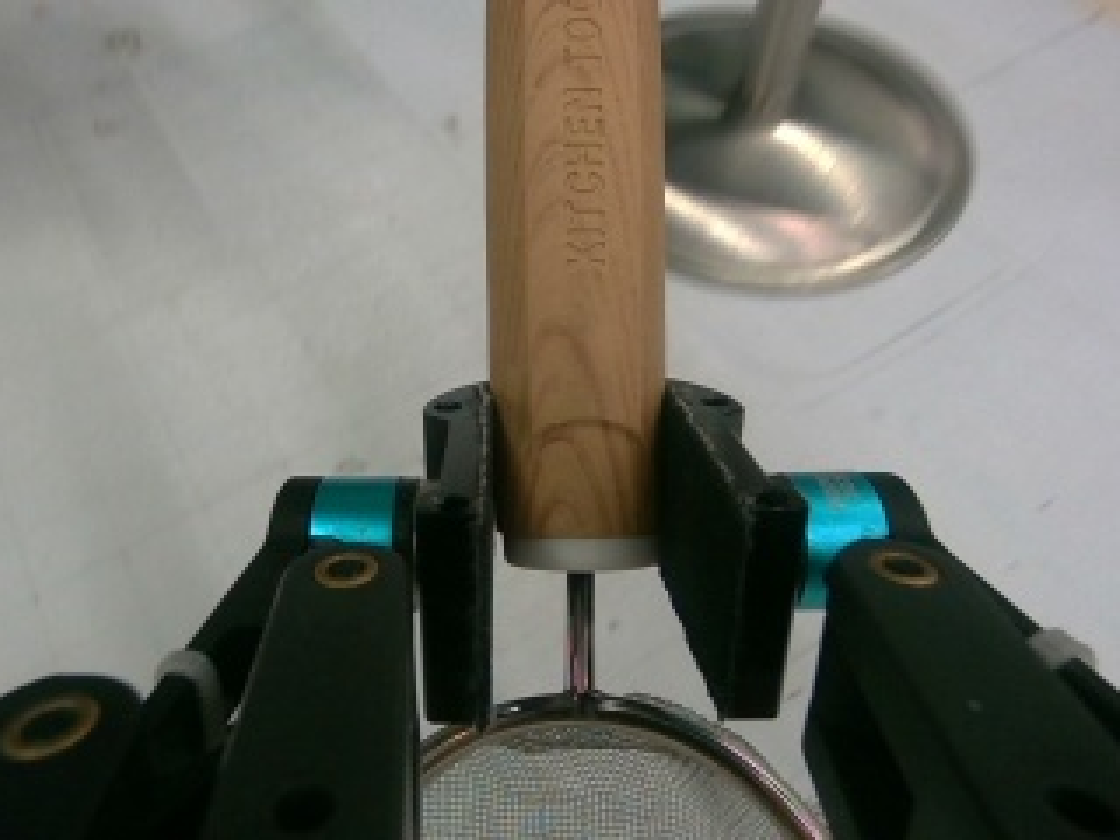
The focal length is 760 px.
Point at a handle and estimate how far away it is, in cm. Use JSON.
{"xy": [575, 271], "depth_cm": 8.9}
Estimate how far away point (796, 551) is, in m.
0.070
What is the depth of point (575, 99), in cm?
8.8
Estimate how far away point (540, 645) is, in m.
0.186
